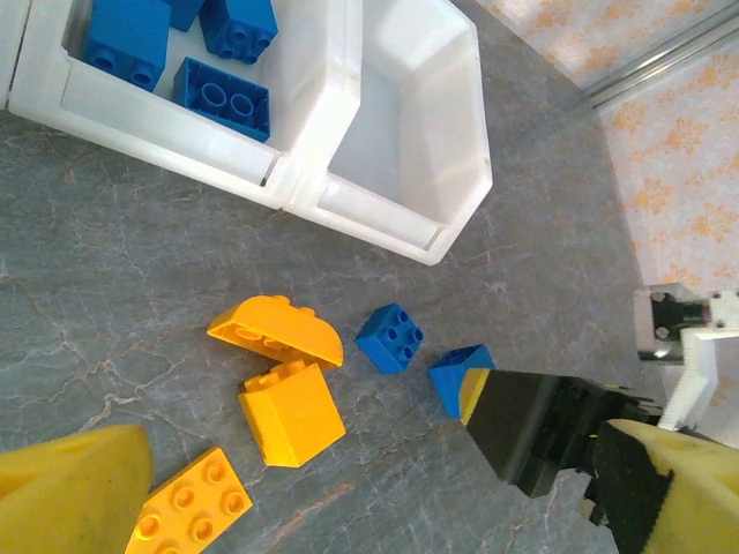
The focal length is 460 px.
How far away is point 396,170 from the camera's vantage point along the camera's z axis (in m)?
0.35

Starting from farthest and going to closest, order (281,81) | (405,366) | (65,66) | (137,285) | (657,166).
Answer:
(657,166) > (405,366) > (281,81) > (137,285) > (65,66)

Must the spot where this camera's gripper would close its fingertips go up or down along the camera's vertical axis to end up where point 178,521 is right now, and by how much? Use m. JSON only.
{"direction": "down", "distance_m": 0.066}

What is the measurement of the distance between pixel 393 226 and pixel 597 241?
0.41 meters

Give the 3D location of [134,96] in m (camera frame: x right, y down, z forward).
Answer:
(-0.095, -0.076, 0.187)

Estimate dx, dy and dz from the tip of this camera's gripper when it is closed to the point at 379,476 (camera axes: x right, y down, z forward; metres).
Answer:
(0.008, 0.083, 0.176)

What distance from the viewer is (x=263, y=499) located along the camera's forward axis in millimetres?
222

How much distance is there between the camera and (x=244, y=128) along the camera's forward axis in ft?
0.79

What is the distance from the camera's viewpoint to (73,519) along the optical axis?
73 mm

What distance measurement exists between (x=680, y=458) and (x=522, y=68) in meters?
0.61

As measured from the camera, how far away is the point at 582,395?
0.21 m

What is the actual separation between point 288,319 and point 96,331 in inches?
3.29

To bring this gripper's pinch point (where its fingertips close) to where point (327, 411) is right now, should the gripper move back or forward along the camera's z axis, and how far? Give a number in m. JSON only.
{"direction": "forward", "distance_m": 0.129}

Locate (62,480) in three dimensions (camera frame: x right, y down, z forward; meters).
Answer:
(-0.047, 0.032, 0.071)

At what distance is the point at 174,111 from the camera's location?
0.647 feet

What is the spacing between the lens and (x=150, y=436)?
19.8 centimetres

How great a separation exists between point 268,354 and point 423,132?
207 millimetres

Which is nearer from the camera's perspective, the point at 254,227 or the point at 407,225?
the point at 254,227

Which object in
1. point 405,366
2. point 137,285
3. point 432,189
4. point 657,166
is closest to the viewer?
point 137,285

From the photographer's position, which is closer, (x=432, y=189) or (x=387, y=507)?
(x=387, y=507)

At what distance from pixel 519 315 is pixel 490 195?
11.9 cm

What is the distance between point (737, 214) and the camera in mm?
605

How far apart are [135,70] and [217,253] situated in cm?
9.3

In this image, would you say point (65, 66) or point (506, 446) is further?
point (506, 446)

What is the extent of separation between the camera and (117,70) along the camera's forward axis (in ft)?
0.68

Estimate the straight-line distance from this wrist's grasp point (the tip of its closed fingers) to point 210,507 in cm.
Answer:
14.0

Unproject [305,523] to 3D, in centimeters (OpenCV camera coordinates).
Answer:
(-3.0, 12.6, 23.3)
